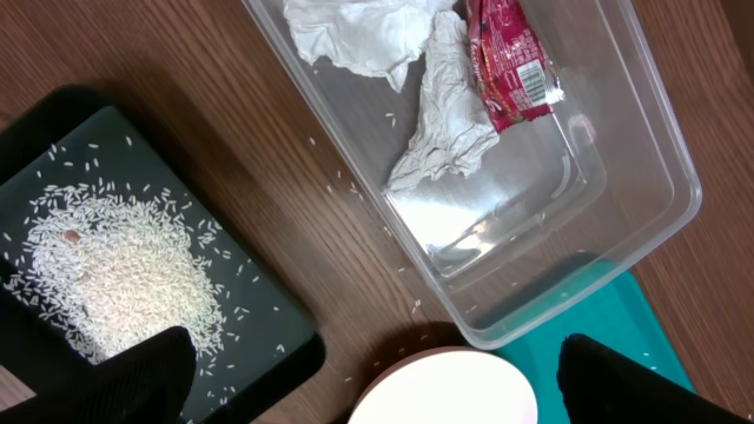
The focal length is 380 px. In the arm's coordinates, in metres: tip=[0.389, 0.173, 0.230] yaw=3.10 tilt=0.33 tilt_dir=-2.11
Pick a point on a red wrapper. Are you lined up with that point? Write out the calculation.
Red wrapper: at (509, 57)
Spot straight below the gripper: (332, 205)
Gap right in the picture ≈ 0.127 m
Gap up in the picture ≈ 0.115 m
Picture right, in the arm's axes = (cos(yaw), sin(yaw)) = (cos(3.10), sin(3.10)) = (-0.999, 0.042)
Picture up, in the arm's axes = (-sin(yaw), cos(yaw)) = (-0.042, -0.999)
Move = gap right × picture right + gap up × picture up = 0.127 × (-0.999, 0.042) + 0.115 × (-0.042, -0.999) = (-0.132, -0.110) m
Goal = tip + move = (0.389, 0.173) + (-0.132, -0.110) = (0.257, 0.063) m
Length of the move = √((-0.132)² + (-0.110)²) = 0.172 m
Lined up (within 0.02 m)? 0.172 ≥ 0.02, so no
